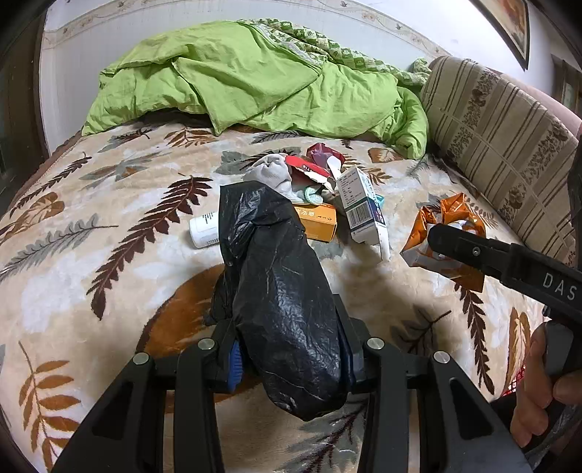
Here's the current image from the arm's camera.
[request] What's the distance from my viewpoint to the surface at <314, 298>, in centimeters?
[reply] Around 9.0 cm.
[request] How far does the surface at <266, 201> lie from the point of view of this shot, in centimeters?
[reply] Around 11.9 cm.
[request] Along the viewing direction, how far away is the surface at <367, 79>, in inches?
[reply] Around 21.9 in.
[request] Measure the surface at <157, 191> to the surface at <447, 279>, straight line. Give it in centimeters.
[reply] Around 39.6 cm.
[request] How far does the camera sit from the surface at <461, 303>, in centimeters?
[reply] Around 19.9 cm.
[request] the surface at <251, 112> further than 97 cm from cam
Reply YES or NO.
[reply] NO.
